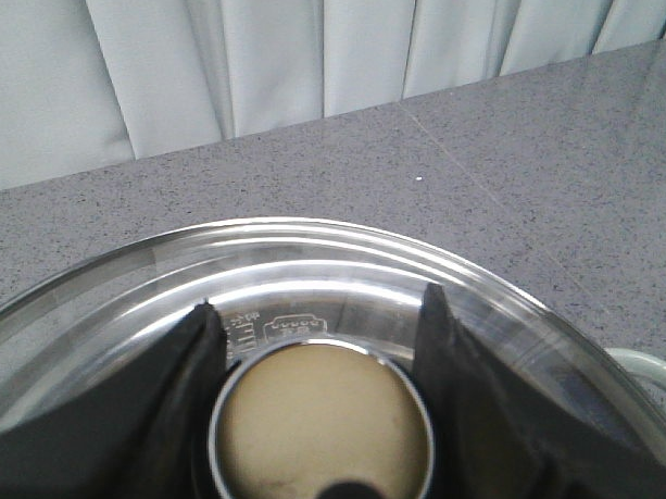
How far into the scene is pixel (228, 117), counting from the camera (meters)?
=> approx. 0.503 meters
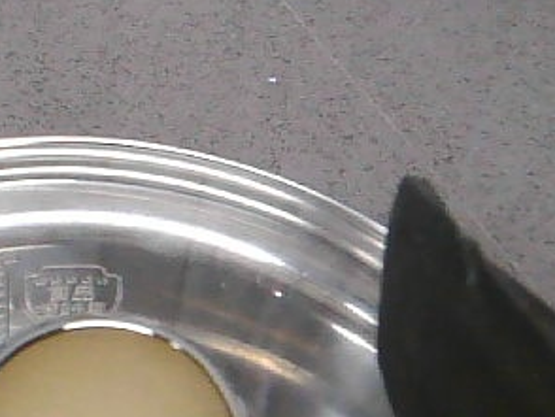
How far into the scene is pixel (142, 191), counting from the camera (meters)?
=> approx. 0.254 meters
